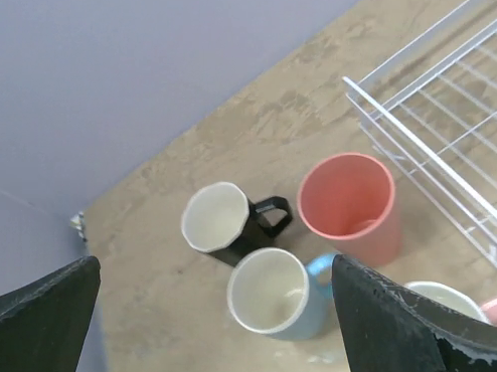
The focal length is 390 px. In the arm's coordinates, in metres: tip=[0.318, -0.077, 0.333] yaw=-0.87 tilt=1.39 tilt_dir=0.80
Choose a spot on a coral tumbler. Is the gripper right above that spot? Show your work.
Coral tumbler: pixel (350, 205)
Going straight down, the gripper lands at: (378, 363)
Error right in the picture ~ 0.010 m (as if seen from straight overhead; perspective puts the point's pixel left of the landing spot)
Error up in the picture ~ 0.148 m
Picture right, in the arm's axes = (cos(yaw), sin(yaw)) = (cos(-0.87), sin(-0.87)) = (0.645, -0.764)
Picture up, in the arm's axes = (-sin(yaw), cos(yaw)) = (0.764, 0.645)
Move = error right * picture right + error up * picture up = 0.010 * (0.645, -0.764) + 0.148 * (0.764, 0.645) = (0.120, 0.088) m
Goal = tip + move = (0.318, -0.077) + (0.120, 0.088) = (0.438, 0.011) m
Length of the move = sqrt(0.120**2 + 0.088**2) = 0.149 m
Lined up (within 0.02 m)? 0.149 >= 0.02, so no
